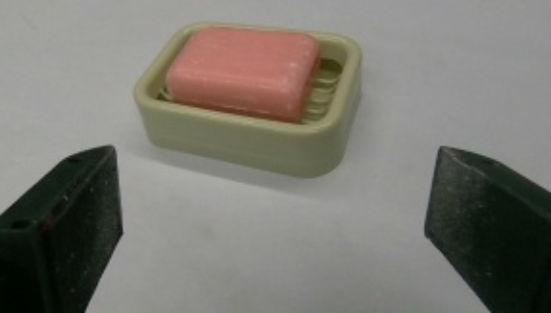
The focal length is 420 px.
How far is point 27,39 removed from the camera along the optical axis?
0.344m

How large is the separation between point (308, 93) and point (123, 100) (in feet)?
0.436

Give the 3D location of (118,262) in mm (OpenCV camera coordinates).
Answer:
(-78, 53, 201)

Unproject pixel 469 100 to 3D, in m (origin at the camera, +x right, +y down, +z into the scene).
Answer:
(0.112, -0.032, 0.253)

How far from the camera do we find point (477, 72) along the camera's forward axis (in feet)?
0.879

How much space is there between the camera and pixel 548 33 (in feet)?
0.937

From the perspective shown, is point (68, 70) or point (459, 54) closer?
point (459, 54)

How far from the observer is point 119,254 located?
20.4 cm

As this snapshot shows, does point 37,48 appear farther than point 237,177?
Yes

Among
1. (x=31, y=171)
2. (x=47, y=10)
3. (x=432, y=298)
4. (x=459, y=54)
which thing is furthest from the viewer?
(x=47, y=10)

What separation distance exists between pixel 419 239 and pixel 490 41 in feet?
0.530

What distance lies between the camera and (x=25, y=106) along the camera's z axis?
28.6cm

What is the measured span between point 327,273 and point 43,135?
0.204 m

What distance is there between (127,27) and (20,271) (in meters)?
0.315

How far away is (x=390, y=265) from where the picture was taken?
0.192 meters

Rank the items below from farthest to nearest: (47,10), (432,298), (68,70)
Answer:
(47,10) → (68,70) → (432,298)

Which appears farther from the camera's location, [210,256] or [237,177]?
[237,177]

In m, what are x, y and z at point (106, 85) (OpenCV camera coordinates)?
(-0.123, -0.051, 0.292)

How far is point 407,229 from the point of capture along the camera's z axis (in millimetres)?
203

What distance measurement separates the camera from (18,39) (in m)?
0.346

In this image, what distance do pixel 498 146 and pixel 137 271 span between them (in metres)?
0.196

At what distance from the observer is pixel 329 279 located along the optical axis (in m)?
0.189

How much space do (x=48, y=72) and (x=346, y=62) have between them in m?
0.228
